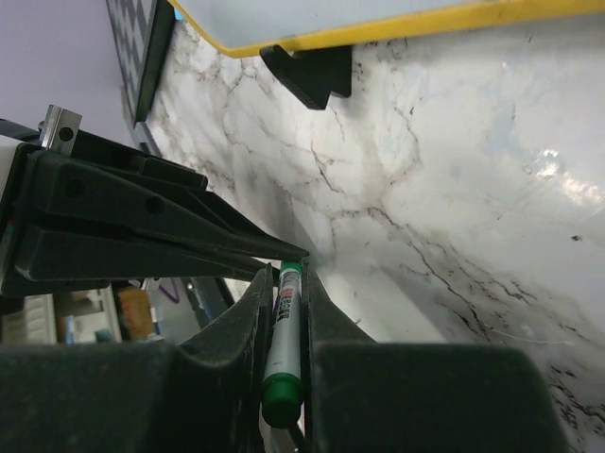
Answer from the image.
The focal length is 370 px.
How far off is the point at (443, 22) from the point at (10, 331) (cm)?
The distance is about 291.0 cm.

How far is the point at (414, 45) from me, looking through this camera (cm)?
About 12.1 cm.

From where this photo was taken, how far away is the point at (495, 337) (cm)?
Approximately 11.6 cm.

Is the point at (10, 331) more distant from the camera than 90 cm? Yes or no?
yes

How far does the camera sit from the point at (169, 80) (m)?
0.401 m, roughly.

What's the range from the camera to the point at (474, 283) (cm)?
Looks like 11.9 cm.

